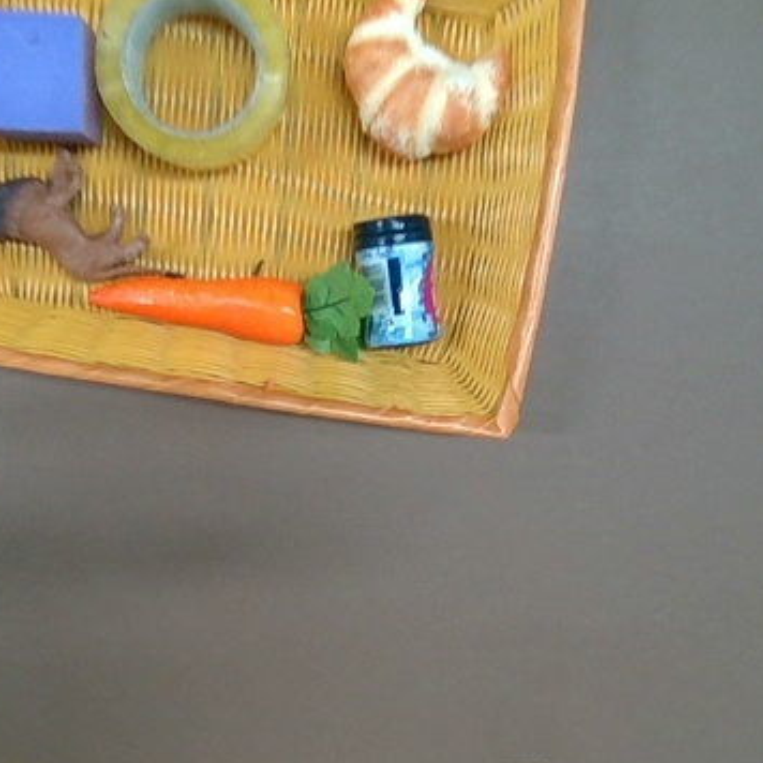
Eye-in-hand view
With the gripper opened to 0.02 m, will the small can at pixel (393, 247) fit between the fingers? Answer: no
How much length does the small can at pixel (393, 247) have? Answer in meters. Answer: Around 0.08 m, longest side.
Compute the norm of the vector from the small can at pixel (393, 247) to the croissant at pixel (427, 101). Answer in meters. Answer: The distance is about 0.08 m.
